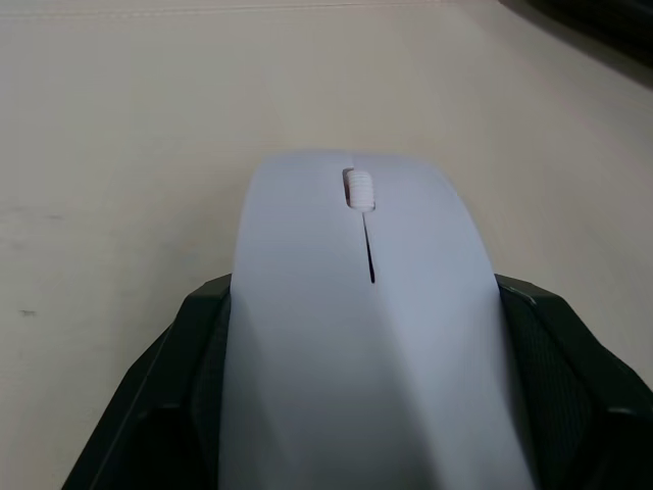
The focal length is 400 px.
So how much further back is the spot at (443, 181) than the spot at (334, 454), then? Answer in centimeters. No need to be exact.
4 centimetres more distance.
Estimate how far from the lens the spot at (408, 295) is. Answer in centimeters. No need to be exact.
8 centimetres.
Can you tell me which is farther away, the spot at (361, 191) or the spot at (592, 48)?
The more distant is the spot at (592, 48).
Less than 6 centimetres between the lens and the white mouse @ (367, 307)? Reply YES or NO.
NO
